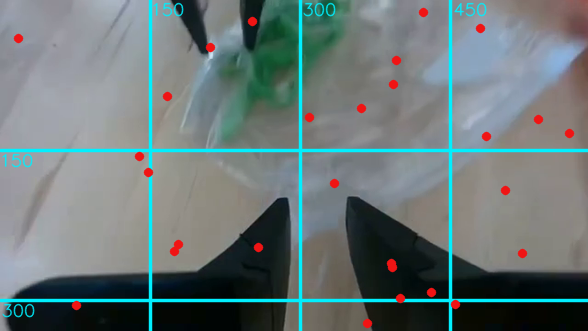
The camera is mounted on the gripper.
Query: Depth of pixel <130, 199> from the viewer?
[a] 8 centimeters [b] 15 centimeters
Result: b
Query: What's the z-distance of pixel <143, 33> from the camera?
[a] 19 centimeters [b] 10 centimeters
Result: a
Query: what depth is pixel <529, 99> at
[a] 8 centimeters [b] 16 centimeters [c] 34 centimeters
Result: b
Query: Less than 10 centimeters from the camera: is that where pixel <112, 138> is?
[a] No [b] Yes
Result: a
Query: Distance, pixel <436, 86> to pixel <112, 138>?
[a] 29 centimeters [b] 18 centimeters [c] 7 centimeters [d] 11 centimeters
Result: b
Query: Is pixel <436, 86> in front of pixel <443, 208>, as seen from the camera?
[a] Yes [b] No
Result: b
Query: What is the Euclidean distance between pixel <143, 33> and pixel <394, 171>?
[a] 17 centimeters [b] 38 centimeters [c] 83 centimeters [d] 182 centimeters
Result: a
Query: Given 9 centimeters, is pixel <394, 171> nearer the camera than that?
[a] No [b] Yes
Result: a
